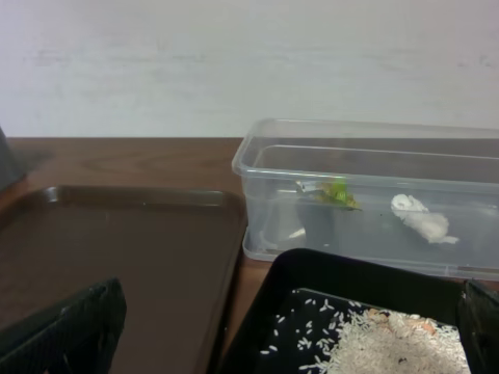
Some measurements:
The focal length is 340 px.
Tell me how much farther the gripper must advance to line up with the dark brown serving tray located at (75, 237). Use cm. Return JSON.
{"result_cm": 24}

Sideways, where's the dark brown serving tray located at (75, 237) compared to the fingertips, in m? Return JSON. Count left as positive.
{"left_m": 0.24}

